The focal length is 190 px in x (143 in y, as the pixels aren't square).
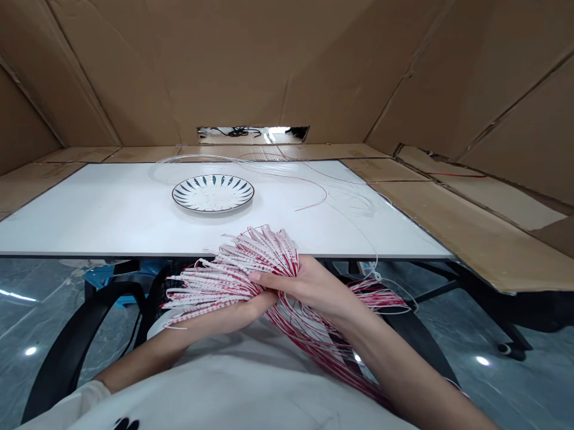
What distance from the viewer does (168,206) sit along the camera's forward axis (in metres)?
0.366

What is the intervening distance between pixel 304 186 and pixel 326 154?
26.6 centimetres

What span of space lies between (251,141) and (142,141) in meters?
0.417

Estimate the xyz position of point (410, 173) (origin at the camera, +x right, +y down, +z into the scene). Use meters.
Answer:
(0.329, -0.156, 0.653)

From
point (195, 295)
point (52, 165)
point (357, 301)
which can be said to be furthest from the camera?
point (52, 165)

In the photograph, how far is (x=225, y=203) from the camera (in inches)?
15.42

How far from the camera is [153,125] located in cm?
53.2

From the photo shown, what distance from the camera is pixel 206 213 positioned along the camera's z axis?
0.364m

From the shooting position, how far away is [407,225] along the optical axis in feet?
1.449

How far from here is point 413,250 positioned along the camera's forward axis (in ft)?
1.265

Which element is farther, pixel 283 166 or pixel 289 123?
pixel 289 123

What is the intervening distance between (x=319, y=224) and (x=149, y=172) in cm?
48.5

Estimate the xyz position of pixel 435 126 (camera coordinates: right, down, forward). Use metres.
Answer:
(0.358, -0.298, 0.605)

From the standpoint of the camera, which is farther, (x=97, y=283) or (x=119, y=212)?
(x=97, y=283)

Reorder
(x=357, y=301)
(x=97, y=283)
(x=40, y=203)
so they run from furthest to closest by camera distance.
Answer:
1. (x=97, y=283)
2. (x=40, y=203)
3. (x=357, y=301)

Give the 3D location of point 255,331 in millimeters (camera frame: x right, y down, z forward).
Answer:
(-47, 229, 279)

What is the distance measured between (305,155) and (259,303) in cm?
62.8

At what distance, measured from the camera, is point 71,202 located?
308 mm

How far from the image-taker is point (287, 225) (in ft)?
1.280

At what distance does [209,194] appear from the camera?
40.6 cm

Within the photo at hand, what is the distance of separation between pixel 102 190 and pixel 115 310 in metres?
0.833

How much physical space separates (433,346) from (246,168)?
1.949 ft

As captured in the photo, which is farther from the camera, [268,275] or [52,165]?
[52,165]
